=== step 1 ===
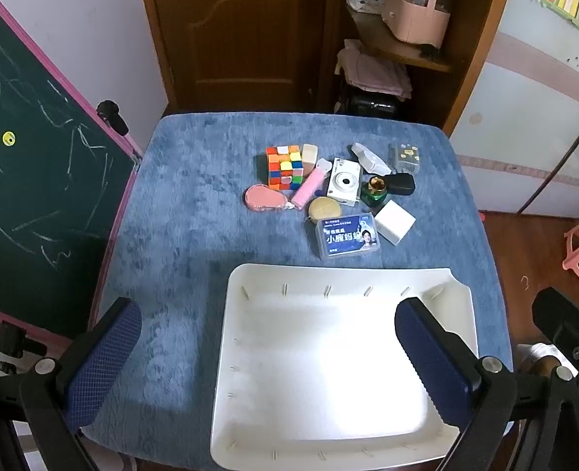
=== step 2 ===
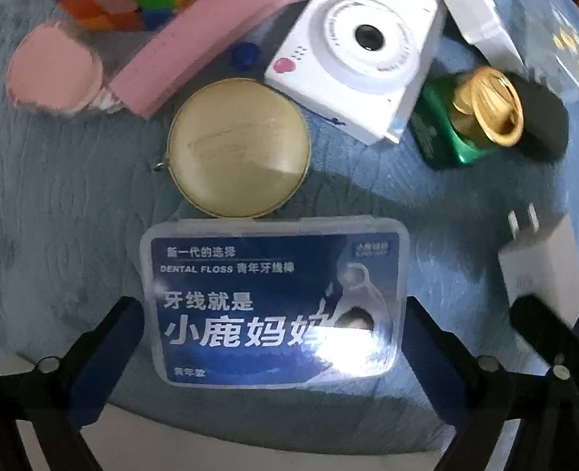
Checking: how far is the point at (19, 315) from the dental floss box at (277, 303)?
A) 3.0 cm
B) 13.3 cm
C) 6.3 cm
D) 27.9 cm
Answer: B) 13.3 cm
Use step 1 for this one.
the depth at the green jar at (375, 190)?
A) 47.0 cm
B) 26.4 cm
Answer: A) 47.0 cm
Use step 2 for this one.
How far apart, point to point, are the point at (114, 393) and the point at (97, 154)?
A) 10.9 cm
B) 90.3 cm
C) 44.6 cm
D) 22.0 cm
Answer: A) 10.9 cm
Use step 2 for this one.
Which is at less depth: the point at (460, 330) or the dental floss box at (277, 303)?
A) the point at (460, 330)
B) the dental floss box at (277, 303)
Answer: B) the dental floss box at (277, 303)
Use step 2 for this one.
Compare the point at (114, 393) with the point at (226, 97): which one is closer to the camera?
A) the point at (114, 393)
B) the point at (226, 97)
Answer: B) the point at (226, 97)
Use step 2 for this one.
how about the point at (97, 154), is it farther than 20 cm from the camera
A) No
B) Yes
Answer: A) No
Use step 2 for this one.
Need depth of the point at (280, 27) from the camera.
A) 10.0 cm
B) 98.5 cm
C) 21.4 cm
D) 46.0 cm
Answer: A) 10.0 cm
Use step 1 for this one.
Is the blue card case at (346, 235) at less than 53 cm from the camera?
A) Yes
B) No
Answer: A) Yes
